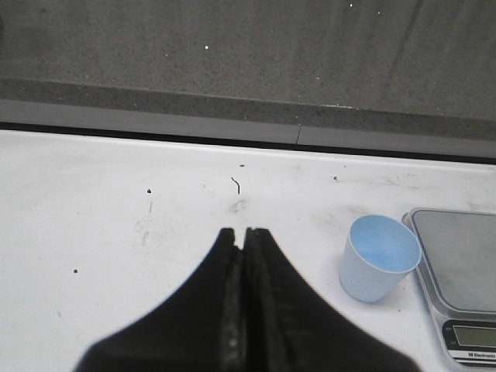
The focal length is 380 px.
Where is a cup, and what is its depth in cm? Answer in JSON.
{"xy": [383, 251], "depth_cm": 45.8}
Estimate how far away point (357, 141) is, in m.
0.630
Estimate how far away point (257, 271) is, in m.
0.098
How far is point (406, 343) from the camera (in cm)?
41.3
